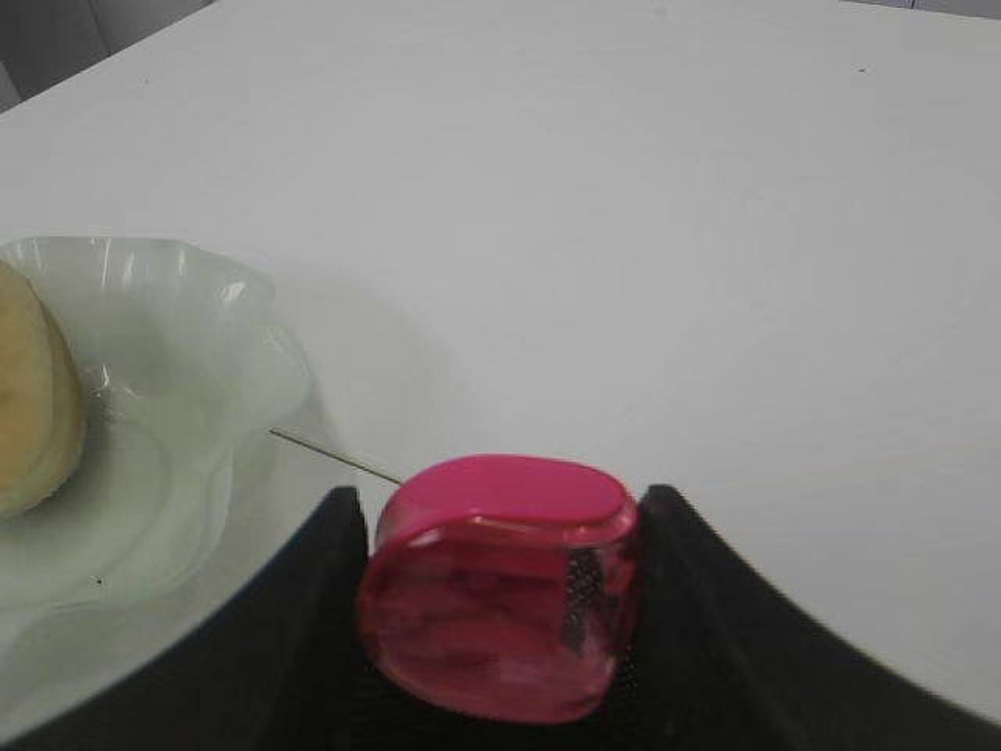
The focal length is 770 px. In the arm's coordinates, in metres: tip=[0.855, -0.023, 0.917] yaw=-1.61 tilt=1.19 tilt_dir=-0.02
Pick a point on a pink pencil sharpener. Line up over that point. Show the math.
Pink pencil sharpener: pixel (501, 579)
Going straight down, the gripper lands at: (496, 506)
Error right in the picture ≈ 0.001 m
Error up in the picture ≈ -0.018 m
Picture right, in the arm's axes = (cos(yaw), sin(yaw)) = (cos(-1.61), sin(-1.61)) = (-0.039, -0.999)
Picture up, in the arm's axes = (-sin(yaw), cos(yaw)) = (0.999, -0.039)
Move = error right * picture right + error up * picture up = 0.001 * (-0.039, -0.999) + (-0.018) * (0.999, -0.039) = (-0.018, 0.000) m
Goal = tip + move = (0.855, -0.023) + (-0.018, 0.000) = (0.837, -0.023) m
Length of the move = sqrt((-0.018)^2 + 0.000^2) = 0.018 m
Lined up already (within 0.02 m)? 0.018 < 0.02, so yes
